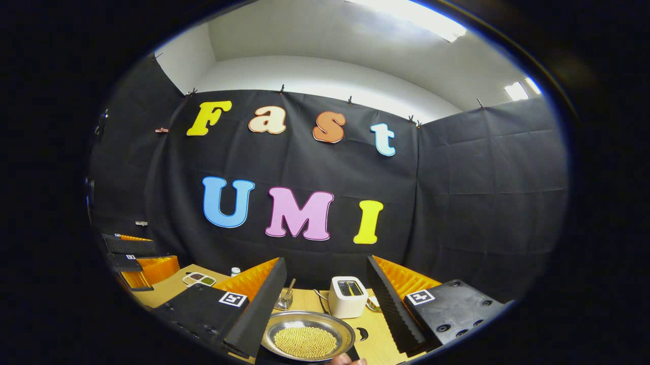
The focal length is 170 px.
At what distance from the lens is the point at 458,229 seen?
2.262 feet

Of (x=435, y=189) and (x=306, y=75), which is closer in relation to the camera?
(x=435, y=189)

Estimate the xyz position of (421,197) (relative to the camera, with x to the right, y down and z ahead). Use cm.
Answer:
(68.0, 9.1, 102.1)

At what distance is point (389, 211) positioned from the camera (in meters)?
1.019

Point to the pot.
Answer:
(307, 335)

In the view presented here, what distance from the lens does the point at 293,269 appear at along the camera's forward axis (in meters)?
0.856

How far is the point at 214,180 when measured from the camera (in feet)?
2.730

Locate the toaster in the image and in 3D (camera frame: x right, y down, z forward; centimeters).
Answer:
(347, 296), at (8.2, 46.9, 47.7)

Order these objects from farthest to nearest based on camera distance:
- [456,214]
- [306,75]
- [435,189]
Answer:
[306,75] > [435,189] > [456,214]

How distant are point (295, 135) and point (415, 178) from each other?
0.931 metres

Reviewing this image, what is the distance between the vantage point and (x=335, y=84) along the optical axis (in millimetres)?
1394

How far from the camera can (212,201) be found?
0.813 meters

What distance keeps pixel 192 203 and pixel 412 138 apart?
66.77 inches

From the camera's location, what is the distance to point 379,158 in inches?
42.24

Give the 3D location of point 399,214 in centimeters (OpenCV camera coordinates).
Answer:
(50.7, 21.9, 103.0)

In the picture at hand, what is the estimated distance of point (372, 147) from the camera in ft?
3.543

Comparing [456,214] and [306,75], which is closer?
[456,214]

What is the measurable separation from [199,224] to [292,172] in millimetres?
721

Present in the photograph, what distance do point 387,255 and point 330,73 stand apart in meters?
2.087
